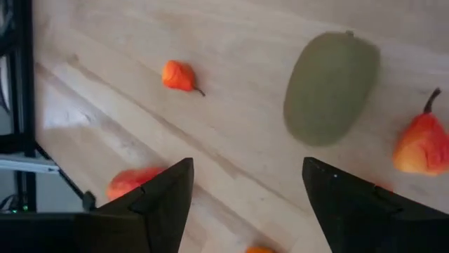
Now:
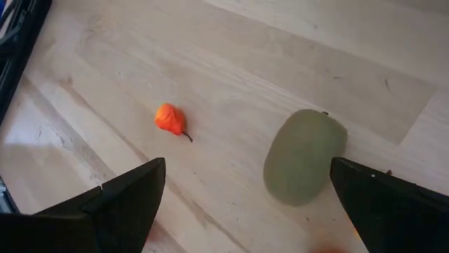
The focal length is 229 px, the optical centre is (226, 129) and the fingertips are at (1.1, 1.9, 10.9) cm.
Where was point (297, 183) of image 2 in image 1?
[322, 122]
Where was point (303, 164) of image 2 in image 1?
[327, 99]
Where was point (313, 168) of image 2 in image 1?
[341, 101]
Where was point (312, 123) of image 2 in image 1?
[334, 49]
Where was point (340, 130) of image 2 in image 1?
[371, 51]
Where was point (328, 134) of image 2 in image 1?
[355, 59]
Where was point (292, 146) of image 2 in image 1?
[312, 81]
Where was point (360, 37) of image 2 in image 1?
out of view
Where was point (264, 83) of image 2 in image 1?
[271, 13]
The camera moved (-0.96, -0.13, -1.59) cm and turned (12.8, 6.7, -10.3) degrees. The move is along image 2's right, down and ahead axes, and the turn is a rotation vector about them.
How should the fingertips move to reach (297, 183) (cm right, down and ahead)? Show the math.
In image 1: (322, 122)
Lens distortion: small
With the camera's turn undone = (322, 122) rotated by (-12.8, -6.7, 10.3) degrees = (289, 188)
Parallax in x = 289 - 297 = -8 px, too small to triangulate
Depth ~ 16.0 cm
Right of the camera = (x - centre x) * depth / focal length = (297 - 226) * 16.0 / 229 = 5.0 cm
Down from the camera = (y - centre y) * depth / focal length = (183 - 129) * 16.0 / 229 = 3.8 cm
Offset = (right, down, depth) - fingertips = (5.0, 3.8, 16.0) - (1.1, 1.9, 10.9) = (3.9, 1.9, 5.1) cm
Between the fingers? no
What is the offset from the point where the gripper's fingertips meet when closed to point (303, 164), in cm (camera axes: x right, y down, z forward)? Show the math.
In image 1: (327, 99)
Lens distortion: small
With the camera's turn undone = (327, 99) rotated by (-12.8, -6.7, 10.3) degrees = (296, 166)
Parallax in x = 296 - 303 = -7 px, too small to triangulate
Depth ~ 15.7 cm
Right of the camera = (x - centre x) * depth / focal length = (303 - 226) * 15.7 / 229 = 5.3 cm
Down from the camera = (y - centre y) * depth / focal length = (164 - 129) * 15.7 / 229 = 2.4 cm
Offset = (right, down, depth) - fingertips = (5.3, 2.4, 15.7) - (1.1, 1.9, 10.9) = (4.2, 0.5, 4.8) cm
Between the fingers? no
